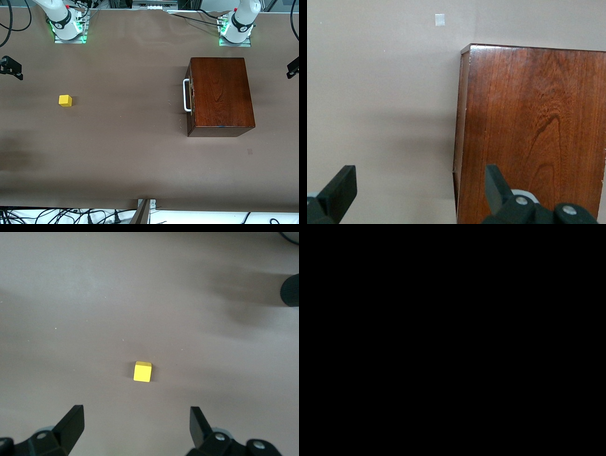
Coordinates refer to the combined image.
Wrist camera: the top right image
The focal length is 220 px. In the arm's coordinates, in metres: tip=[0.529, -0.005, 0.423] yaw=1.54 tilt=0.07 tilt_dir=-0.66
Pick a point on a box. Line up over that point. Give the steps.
Box: pixel (534, 133)
Going straight down, the gripper lands at: (437, 90)
Gap right in the image ~ 0.177 m
Gap up in the image ~ -0.049 m
Image right, in the arm's axes = (cos(yaw), sin(yaw)) = (cos(1.54), sin(1.54)) = (0.031, 1.000)
Image up, in the arm's axes = (-sin(yaw), cos(yaw)) = (-1.000, 0.031)
Move = gap right * image right + gap up * image up = 0.177 * (0.031, 1.000) + (-0.049) * (-1.000, 0.031) = (0.054, 0.175) m
Target = tip + move = (0.529, -0.005) + (0.054, 0.175) = (0.583, 0.170) m
Length of the move = sqrt(0.054**2 + 0.175**2) = 0.183 m
Lined up to begin with (within 0.02 m)? 0.183 >= 0.02, so no
